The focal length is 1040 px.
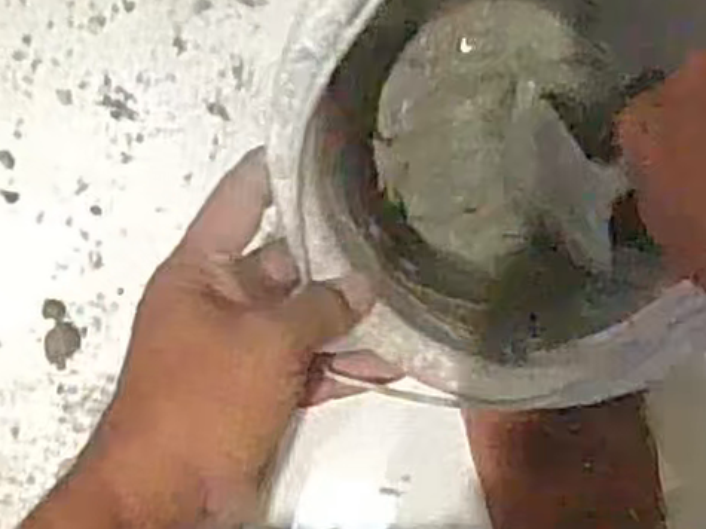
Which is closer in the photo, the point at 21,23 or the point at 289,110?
the point at 289,110

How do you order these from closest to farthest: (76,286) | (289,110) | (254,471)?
(254,471)
(289,110)
(76,286)

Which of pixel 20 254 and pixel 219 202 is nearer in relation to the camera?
pixel 219 202

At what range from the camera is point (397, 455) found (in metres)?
0.618

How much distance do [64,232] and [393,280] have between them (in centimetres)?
24.0

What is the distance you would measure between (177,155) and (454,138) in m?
0.169

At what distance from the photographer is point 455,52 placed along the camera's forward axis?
0.591m

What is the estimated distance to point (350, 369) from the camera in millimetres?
467

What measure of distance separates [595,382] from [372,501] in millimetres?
199

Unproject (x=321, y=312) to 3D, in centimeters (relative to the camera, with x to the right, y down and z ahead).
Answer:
(-1.1, 1.9, 41.7)

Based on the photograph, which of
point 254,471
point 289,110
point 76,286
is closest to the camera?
point 254,471

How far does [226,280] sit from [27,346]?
0.256 meters

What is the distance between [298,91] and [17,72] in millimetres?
279

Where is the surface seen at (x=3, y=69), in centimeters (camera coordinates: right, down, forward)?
(-20.4, -11.7, 65.0)

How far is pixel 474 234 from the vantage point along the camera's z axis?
58.6 cm

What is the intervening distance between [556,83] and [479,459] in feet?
0.719

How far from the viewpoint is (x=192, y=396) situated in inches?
15.09

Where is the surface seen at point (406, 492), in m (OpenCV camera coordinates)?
(0.032, 0.133, 0.616)

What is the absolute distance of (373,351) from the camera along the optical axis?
1.531ft

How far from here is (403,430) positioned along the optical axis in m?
0.618

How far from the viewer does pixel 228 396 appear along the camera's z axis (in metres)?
0.388

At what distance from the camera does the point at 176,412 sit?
1.248ft

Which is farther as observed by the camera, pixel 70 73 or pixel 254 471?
pixel 70 73
